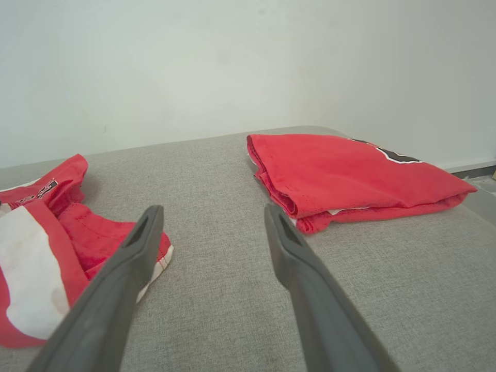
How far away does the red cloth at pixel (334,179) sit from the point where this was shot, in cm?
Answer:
Approximately 26.9 cm.
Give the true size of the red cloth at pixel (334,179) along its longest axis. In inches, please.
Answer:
Maybe 8.8 in.
